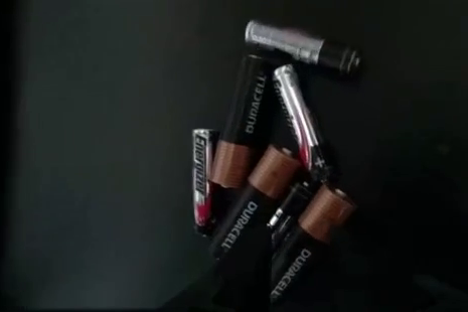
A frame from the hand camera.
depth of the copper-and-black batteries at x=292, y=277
About 5 inches
